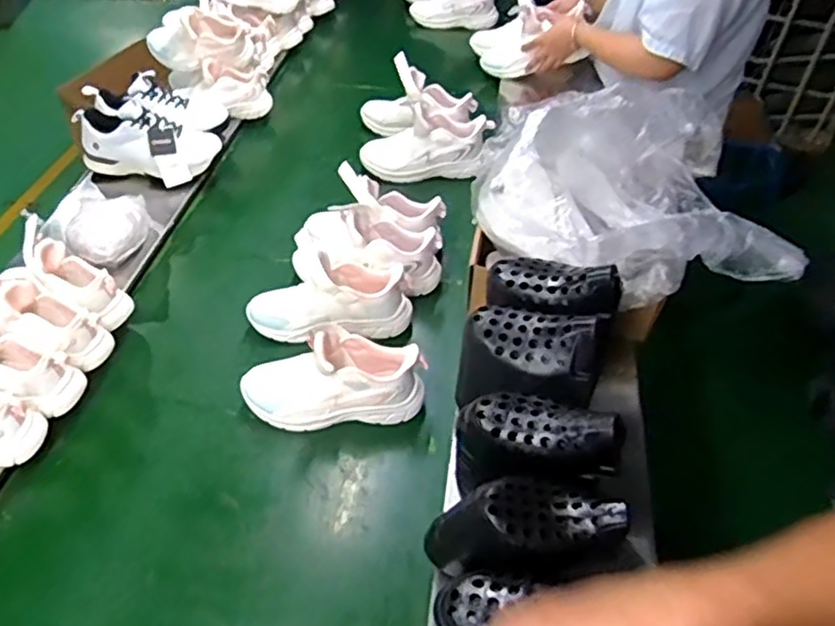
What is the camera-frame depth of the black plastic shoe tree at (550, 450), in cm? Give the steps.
Edge pixels: (457, 446), (625, 428)
True size parallel to the image plane ≈ 17.4 cm
Apparent size = √((625 - 457)² + (446 - 428)²) = 169 px
Focal length ≈ 650 px
Depth = focal length · true size / apparent size = 650 · 17.4 / 169 = 66.9 cm
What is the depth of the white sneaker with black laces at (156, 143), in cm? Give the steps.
Edge pixels: (72, 119), (222, 149)
True size parallel to the image plane ≈ 31.1 cm
Apparent size = √((222 - 72)² + (149 - 119)²) = 153 px
Depth = focal length · true size / apparent size = 650 · 31.1 / 153 = 132.1 cm
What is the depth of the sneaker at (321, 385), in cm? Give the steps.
Edge pixels: (239, 382), (423, 366)
True size parallel to the image plane ≈ 25.7 cm
Apparent size = √((423 - 239)² + (382 - 366)²) = 185 px
Depth = focal length · true size / apparent size = 650 · 25.7 / 185 = 90.3 cm
